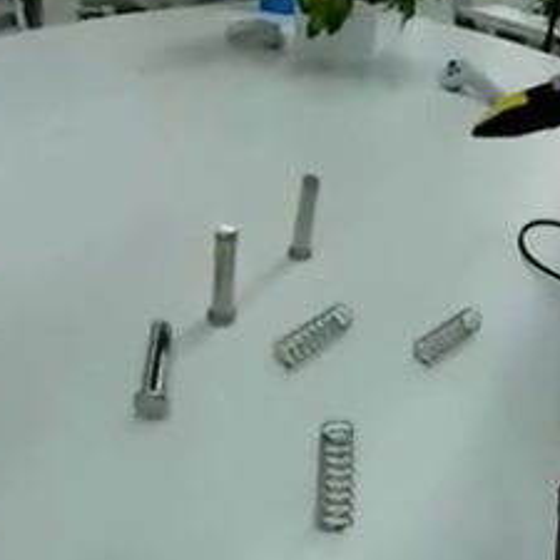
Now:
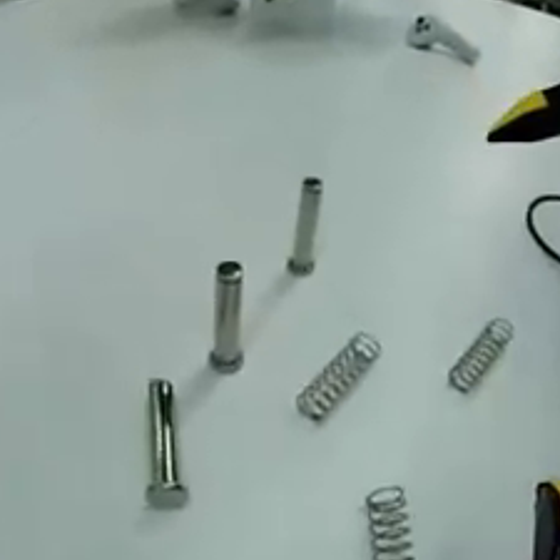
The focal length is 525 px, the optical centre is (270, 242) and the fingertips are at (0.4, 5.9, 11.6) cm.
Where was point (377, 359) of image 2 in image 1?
[349, 327]
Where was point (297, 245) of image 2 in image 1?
[296, 235]
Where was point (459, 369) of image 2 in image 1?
[424, 343]
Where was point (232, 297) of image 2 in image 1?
[228, 260]
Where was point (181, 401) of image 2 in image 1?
[177, 341]
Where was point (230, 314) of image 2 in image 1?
[226, 277]
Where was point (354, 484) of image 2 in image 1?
[313, 420]
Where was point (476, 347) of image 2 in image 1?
[444, 328]
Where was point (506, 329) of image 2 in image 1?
[476, 318]
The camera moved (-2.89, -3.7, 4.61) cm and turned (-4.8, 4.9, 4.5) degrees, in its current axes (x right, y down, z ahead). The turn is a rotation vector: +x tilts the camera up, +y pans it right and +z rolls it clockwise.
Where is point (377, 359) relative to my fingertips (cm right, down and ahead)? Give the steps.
Match in image 1: (349, 327)
Lens distortion: small
Without the rotation = (349, 327) rotated by (4.8, -4.9, -4.5) degrees = (308, 277)
Disparity in y = 277 - 359 = -82 px
Pixels from centre = 277 - 242 = 35 px
Depth = (focal length * move down - pixels from centre * move ahead) / disparity = (525 * (-3.7) - 35 * 4.61) / (-82) = (-1942.5 - 161.35) / (-82) = -2103.85 / (-82) = 25.7 cm
Right of the camera: about 5.4 cm
Down from the camera: about 5.9 cm
Offset = (right, down, depth) - fingertips = (5.4, 5.9, 25.7) - (0.4, 5.9, 11.6) = (5.0, 0.0, 14.1) cm
Is that point where the fingertips would close? no
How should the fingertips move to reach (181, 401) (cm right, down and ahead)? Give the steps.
Match in image 1: (177, 341)
Lens distortion: small
Without the rotation = (177, 341) rotated by (4.8, -4.9, -4.5) degrees = (138, 306)
Disparity in y = 306 - 401 = -95 px
Pixels from centre = 306 - 242 = 64 px
Depth = (focal length * move down - pixels from centre * move ahead) / disparity = (525 * (-3.7) - 64 * 4.61) / (-95) = (-1942.5 - 295.04) / (-95) = -2237.54 / (-95) = 23.6 cm
Right of the camera: about -4.2 cm
Down from the camera: about 7.4 cm
Offset = (right, down, depth) - fingertips = (-4.2, 7.4, 23.6) - (0.4, 5.9, 11.6) = (-4.6, 1.5, 12.0) cm
Is that point where the fingertips would close? no
